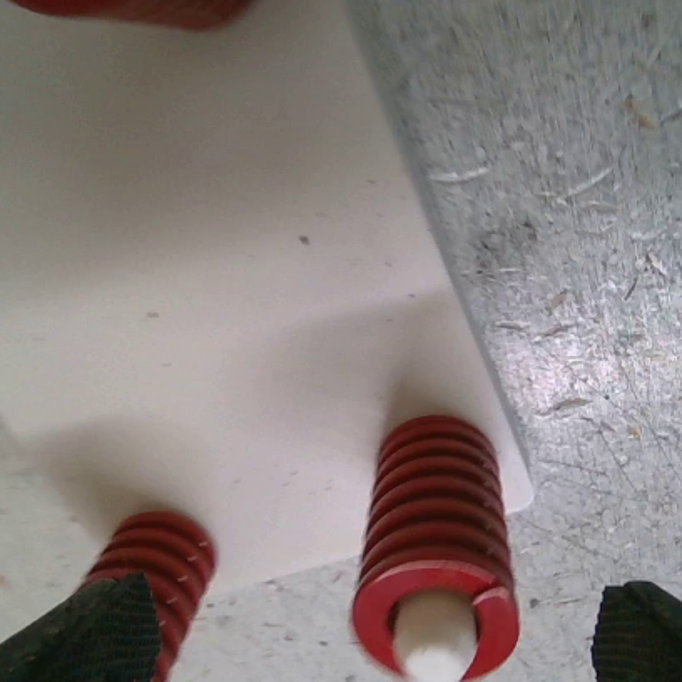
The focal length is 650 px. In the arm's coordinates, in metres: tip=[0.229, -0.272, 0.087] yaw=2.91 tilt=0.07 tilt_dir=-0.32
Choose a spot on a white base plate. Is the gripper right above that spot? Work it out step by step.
White base plate: at (166, 281)
Spot straight below the gripper: (402, 415)
Offset right in the picture: about -0.053 m
Offset up in the picture: about 0.032 m
Picture right, in the arm's axes = (cos(yaw), sin(yaw)) = (cos(2.91), sin(2.91)) = (-0.973, 0.230)
Picture up, in the arm's axes = (-sin(yaw), cos(yaw)) = (-0.230, -0.973)
Move = offset right * picture right + offset up * picture up = -0.053 * (-0.973, 0.230) + 0.032 * (-0.230, -0.973) = (0.044, -0.043) m
New position = tip + move = (0.229, -0.272) + (0.044, -0.043) = (0.273, -0.315) m
Distance to move = sqrt(0.044^2 + (-0.043)^2) = 0.062 m
Lined up (within 0.02 m)? 0.062 >= 0.02, so no
